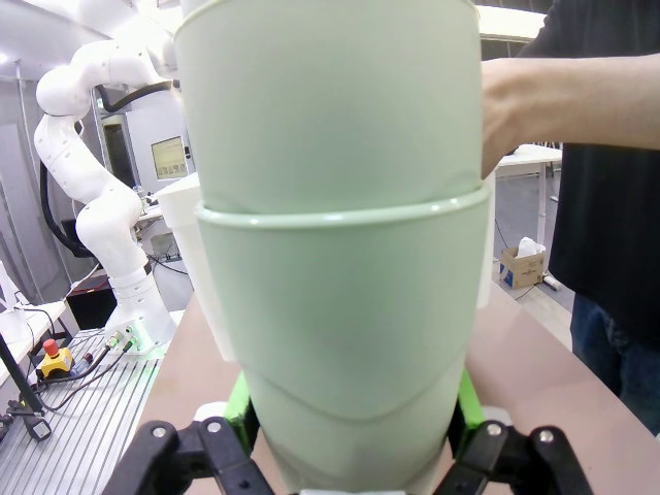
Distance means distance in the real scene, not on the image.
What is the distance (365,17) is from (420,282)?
0.05 m

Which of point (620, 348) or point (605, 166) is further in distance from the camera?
point (620, 348)

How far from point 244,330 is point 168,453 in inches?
1.61

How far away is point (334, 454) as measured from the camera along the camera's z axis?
0.09 metres

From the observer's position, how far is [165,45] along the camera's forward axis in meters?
3.71

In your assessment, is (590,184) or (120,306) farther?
(120,306)

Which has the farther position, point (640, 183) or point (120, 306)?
point (120, 306)

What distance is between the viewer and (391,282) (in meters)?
0.07

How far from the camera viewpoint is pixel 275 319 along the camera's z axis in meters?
0.07

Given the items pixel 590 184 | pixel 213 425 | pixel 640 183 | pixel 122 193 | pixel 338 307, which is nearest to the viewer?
pixel 338 307

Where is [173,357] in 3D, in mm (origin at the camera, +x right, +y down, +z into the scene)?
(-269, 164, 582)

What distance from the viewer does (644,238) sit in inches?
15.02

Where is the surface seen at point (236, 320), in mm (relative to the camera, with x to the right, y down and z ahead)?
(-21, 13, 82)

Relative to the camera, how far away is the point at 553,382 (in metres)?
0.39

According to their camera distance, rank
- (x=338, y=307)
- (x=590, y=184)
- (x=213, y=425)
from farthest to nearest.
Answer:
(x=590, y=184) → (x=213, y=425) → (x=338, y=307)

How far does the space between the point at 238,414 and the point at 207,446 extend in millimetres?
19

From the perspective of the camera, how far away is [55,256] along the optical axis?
3781 mm

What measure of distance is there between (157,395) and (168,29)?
459.8cm

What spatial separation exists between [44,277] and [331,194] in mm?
4829

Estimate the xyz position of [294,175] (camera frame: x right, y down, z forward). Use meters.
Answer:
(-0.006, -0.015, 0.063)

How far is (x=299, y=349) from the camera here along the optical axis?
0.08m

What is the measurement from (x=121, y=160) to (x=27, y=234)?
4.695 feet

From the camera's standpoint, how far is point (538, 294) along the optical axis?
205.3 centimetres
